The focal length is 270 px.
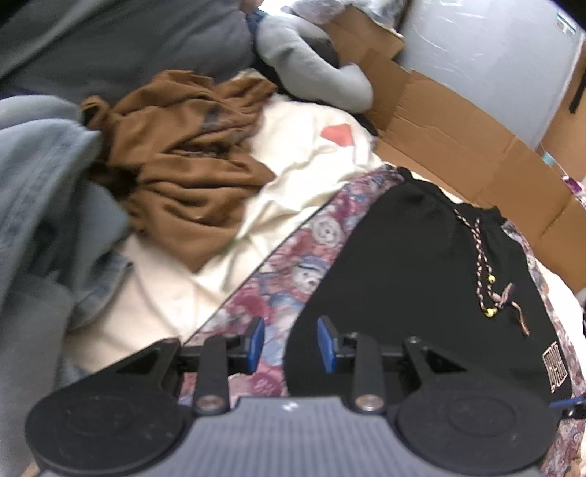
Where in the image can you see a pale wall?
(487, 62)

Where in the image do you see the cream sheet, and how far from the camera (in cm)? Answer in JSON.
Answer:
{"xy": [160, 304], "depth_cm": 21.1}

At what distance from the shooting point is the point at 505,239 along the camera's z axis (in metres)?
0.419

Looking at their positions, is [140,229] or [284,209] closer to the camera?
[140,229]

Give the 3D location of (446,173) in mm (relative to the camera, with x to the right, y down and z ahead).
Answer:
(391, -217, 579)

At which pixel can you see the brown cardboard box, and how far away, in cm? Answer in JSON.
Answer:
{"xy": [458, 135], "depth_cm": 50.8}

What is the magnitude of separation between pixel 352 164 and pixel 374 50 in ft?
1.226

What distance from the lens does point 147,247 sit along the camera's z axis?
0.240m

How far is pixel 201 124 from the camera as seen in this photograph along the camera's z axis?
27.3 centimetres

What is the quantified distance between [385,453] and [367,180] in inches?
14.06

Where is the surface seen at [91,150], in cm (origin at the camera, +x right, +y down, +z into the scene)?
(-15.7, -8.5, 15.6)

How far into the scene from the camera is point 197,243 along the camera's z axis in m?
0.228

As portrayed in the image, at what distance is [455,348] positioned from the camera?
251mm

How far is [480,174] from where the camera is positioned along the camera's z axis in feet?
1.700

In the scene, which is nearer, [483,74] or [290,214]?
[290,214]

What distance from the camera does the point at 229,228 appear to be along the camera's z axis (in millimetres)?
262

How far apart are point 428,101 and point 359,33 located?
236 millimetres

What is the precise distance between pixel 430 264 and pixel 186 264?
287 millimetres

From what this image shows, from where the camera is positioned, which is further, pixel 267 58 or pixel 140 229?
pixel 267 58

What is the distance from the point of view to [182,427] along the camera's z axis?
1.88 inches
